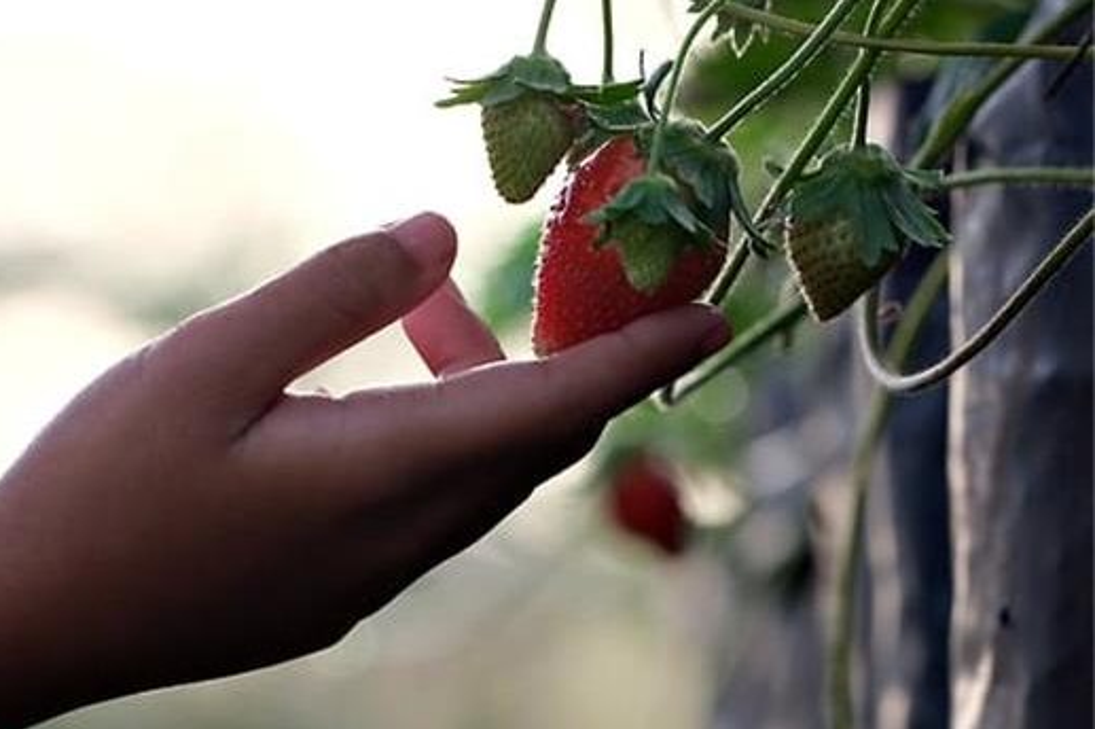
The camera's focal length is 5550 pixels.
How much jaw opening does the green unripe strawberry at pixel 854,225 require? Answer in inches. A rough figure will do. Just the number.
1
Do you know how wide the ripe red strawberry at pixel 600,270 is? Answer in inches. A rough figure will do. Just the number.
1
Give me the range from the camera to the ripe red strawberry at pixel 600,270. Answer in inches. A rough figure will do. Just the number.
39
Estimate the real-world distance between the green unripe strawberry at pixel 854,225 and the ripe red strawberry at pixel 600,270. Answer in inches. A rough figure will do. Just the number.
2
